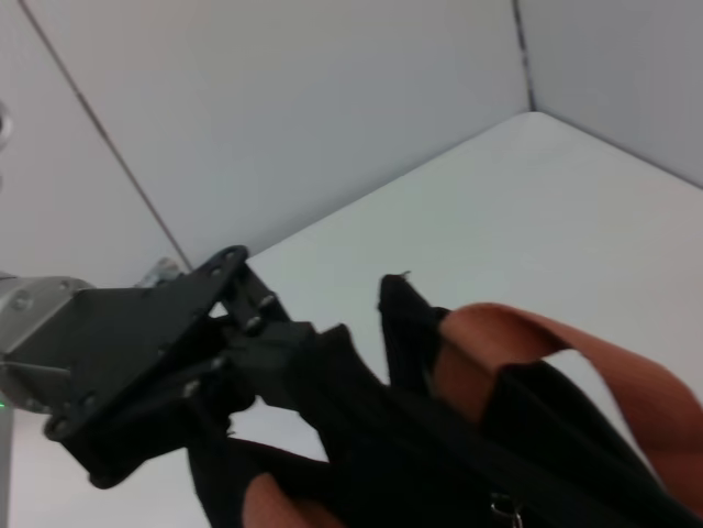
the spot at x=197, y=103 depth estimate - 0.60 meters
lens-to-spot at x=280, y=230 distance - 0.70 meters
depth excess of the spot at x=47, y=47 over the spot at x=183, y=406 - 0.36 meters
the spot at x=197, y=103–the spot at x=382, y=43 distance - 0.19 meters
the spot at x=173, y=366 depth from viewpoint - 0.18 meters
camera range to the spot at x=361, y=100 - 0.66 meters
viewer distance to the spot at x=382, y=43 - 0.64 meters
